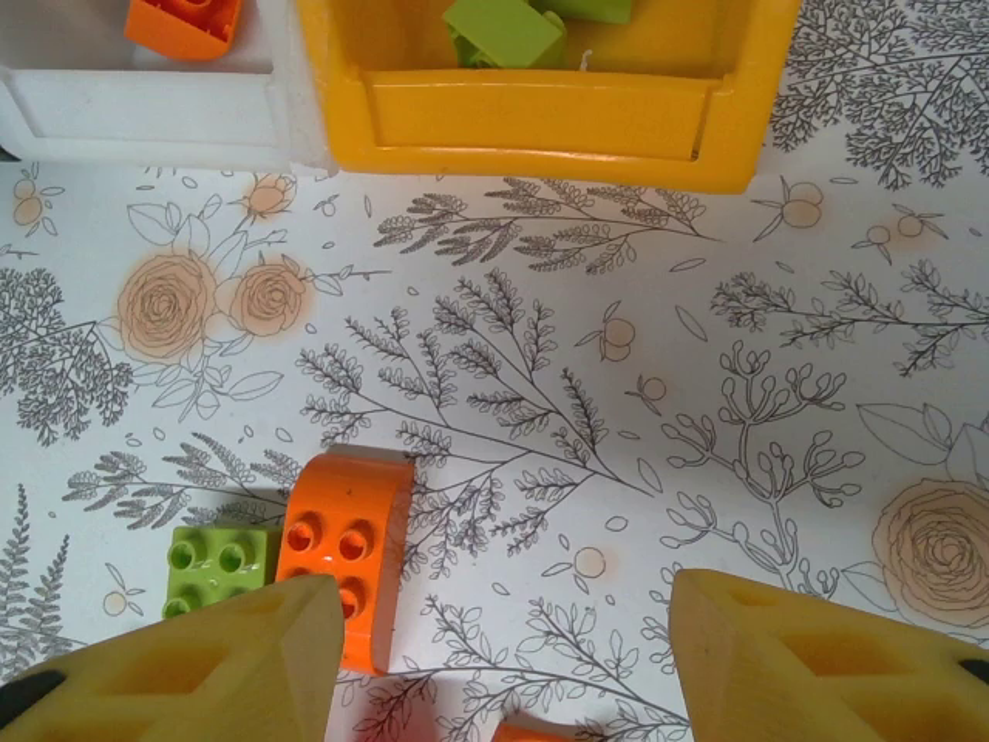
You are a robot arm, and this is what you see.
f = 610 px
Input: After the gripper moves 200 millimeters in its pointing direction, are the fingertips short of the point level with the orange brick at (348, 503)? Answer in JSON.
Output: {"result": false}
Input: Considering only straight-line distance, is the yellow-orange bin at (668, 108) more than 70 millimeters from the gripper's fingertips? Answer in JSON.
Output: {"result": true}
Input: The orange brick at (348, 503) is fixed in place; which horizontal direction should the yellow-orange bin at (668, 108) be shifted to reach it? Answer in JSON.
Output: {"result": "left"}
